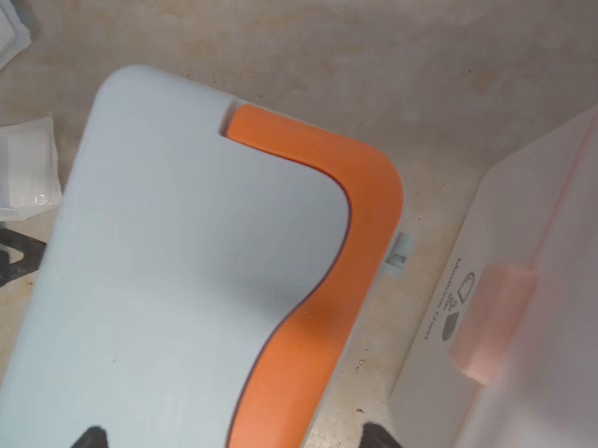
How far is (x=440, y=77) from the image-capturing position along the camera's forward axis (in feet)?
0.945

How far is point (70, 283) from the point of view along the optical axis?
13.4cm

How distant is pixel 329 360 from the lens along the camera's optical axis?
0.415 feet

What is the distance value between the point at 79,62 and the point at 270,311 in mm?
354

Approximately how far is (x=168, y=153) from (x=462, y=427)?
0.167 m

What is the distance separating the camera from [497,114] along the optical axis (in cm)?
28.2

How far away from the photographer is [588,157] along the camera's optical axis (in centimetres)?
16.0

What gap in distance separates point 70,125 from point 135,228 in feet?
0.913

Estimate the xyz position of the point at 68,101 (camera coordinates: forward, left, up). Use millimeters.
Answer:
(329, 246, 122)

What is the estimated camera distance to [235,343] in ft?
0.418

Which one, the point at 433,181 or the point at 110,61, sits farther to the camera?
the point at 110,61

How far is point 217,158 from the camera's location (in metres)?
0.134

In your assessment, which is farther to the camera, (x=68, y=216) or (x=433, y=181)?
(x=433, y=181)

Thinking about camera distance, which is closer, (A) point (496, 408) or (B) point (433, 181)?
(A) point (496, 408)

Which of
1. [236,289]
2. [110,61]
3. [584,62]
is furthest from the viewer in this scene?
[110,61]

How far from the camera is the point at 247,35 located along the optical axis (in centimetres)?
30.8

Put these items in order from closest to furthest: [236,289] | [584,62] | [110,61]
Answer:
[236,289] < [584,62] < [110,61]

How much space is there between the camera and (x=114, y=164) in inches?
5.37

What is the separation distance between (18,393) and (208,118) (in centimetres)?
14.4

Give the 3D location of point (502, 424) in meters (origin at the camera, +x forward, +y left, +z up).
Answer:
(0.141, -0.073, -0.070)

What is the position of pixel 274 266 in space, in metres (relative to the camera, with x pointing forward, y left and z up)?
(0.129, 0.010, -0.015)

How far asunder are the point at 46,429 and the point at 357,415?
0.744ft

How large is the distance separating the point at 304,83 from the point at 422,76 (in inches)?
3.57
